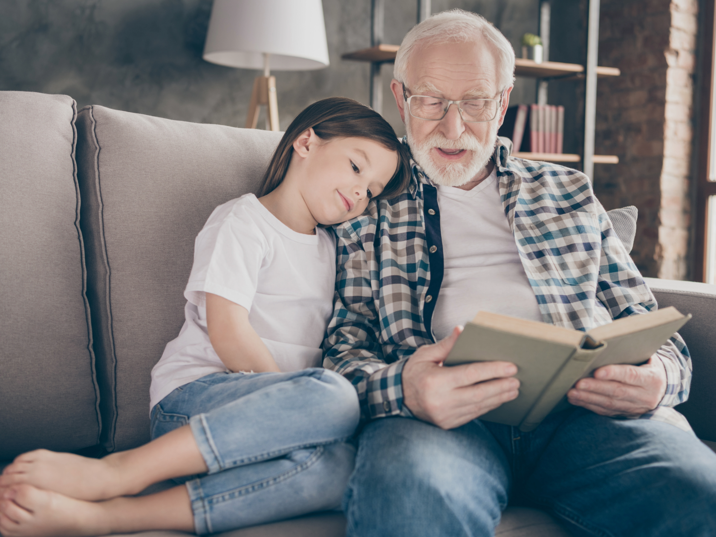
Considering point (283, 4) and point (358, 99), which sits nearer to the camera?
point (283, 4)

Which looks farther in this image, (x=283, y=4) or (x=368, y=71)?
(x=368, y=71)

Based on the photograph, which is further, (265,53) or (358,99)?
(358,99)

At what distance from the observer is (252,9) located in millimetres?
2468

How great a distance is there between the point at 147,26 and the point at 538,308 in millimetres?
2421

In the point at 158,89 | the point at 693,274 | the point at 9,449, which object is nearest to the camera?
the point at 9,449

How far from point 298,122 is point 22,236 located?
22.2 inches

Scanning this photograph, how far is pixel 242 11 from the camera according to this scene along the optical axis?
2481 millimetres

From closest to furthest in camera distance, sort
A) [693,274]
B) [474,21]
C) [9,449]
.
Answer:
[9,449] → [474,21] → [693,274]

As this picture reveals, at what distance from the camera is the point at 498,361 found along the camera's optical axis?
0.85 m

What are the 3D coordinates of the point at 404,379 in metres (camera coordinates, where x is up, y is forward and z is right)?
(-0.17, 0.97, 0.07)

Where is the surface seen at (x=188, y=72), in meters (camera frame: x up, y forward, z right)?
(0.92, 3.00, -0.80)

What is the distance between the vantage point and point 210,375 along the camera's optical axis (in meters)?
1.06

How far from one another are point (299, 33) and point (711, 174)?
237cm

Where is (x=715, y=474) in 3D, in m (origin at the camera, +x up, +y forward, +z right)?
(-0.28, 0.83, 0.48)

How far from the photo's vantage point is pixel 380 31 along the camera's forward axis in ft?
9.62

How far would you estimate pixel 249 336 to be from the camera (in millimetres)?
1047

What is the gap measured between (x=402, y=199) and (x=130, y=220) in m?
0.54

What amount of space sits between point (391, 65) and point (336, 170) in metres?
2.32

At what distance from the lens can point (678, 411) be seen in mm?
1263

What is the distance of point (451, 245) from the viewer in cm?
130

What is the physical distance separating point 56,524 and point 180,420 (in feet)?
0.81

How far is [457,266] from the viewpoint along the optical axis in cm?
129
